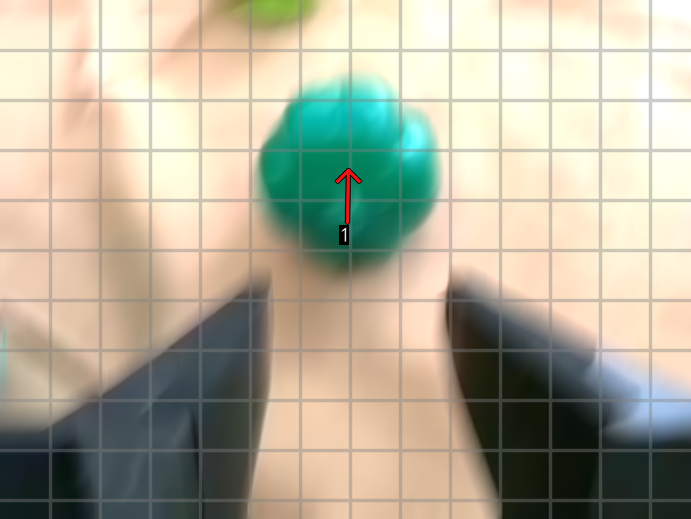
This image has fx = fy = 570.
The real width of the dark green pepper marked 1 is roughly 45 mm.
